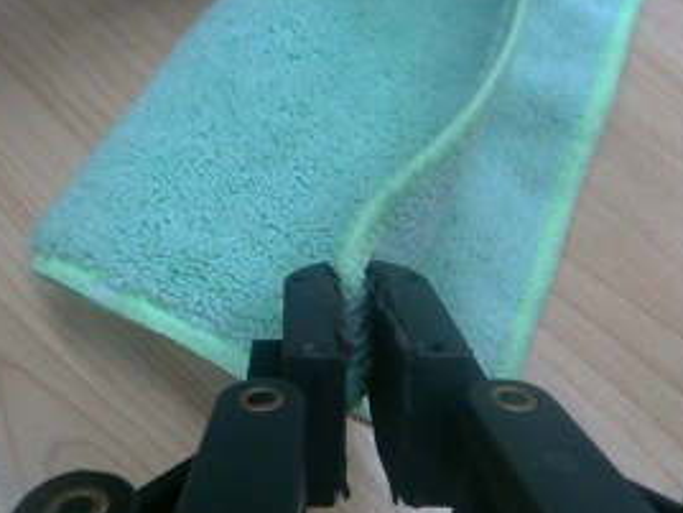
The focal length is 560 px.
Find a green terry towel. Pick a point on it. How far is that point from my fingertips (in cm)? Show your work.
Where the fingertips would meet: pixel (346, 310), depth ~ 11.2 cm
Green terry towel: pixel (360, 123), depth ~ 17.3 cm
Forward = object depth - fingertip depth = 17.3 - 11.2 = 6.1 cm
Right of the fingertips ~ 0.9 cm
Down from the fingertips ~ -5.4 cm
Straight-line distance = sqrt(forward**2 + right**2 + down**2) = sqrt(6.1**2 + 0.9**2 + (-5.4)**2) = 8.2 cm
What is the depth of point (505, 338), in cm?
13.9
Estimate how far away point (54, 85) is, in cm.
18.8
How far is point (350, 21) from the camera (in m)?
0.191
